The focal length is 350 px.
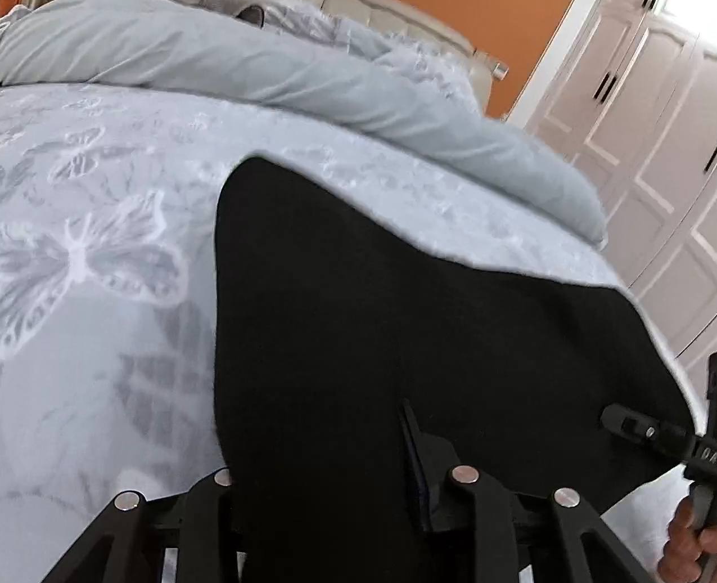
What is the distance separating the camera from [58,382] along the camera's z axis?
11.0 cm

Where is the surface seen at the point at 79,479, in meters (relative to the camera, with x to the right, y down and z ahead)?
(-0.110, 0.071, 0.087)

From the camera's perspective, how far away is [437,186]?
1.744 feet

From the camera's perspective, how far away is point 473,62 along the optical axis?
1.410m

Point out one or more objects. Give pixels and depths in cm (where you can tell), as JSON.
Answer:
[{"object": "bed", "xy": [38, 349]}, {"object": "grey duvet", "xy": [212, 62], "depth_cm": 47.6}, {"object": "black pants", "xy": [375, 315], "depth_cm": 14.0}]

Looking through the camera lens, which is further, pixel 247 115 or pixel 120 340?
pixel 247 115

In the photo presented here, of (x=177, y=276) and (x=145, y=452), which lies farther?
(x=177, y=276)

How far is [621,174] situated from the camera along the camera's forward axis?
1.315 meters

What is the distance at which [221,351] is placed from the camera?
0.111 metres

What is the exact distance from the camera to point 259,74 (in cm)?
51.0

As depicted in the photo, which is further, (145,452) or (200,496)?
(145,452)

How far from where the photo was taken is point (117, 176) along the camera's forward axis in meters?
0.236

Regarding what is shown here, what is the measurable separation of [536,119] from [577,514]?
94.90 inches

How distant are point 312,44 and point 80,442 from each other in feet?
2.455

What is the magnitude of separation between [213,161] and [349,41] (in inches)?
32.52

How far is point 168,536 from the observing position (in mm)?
56

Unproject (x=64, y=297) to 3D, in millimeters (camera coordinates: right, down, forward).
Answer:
(-161, -1, 140)

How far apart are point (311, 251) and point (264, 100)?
20.48 inches
